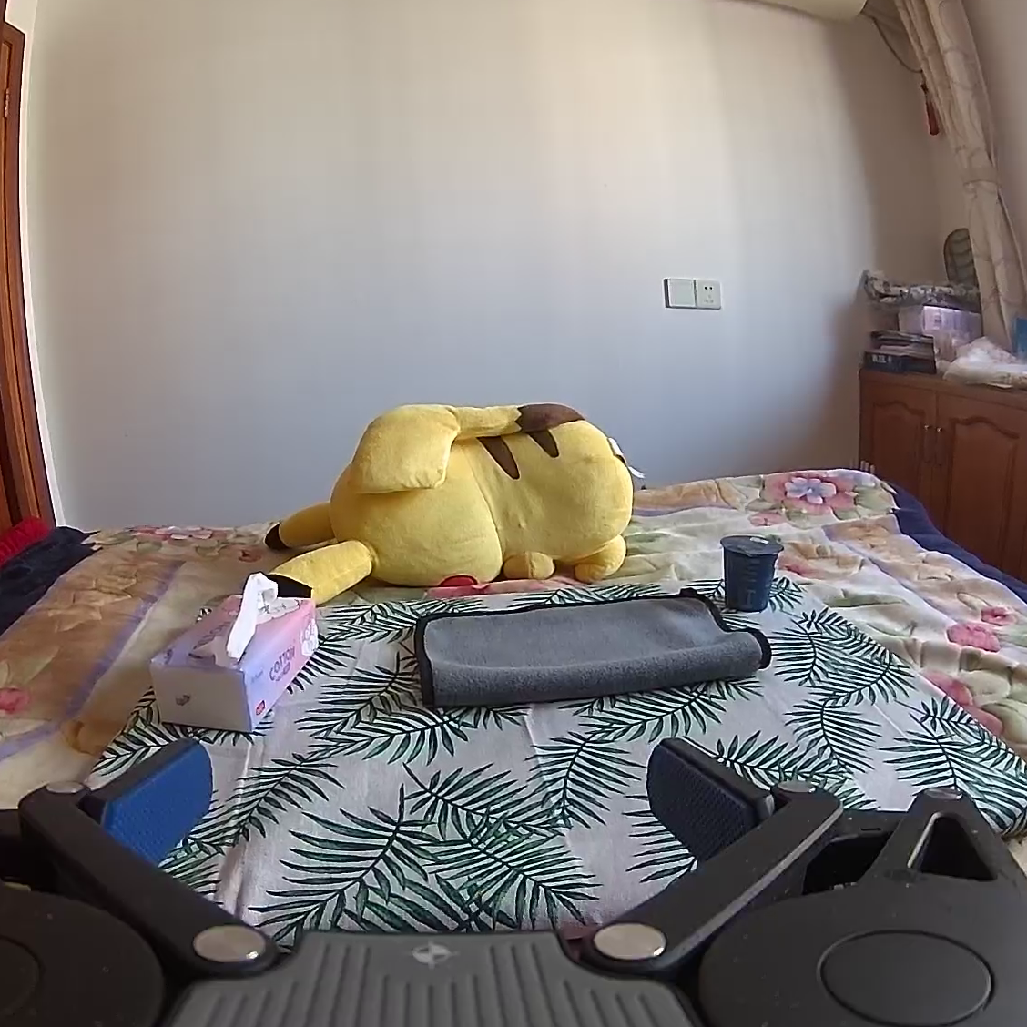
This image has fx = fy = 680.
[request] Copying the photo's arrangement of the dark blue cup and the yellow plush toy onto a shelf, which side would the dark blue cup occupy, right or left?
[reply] right
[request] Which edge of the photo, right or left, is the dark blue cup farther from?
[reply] left
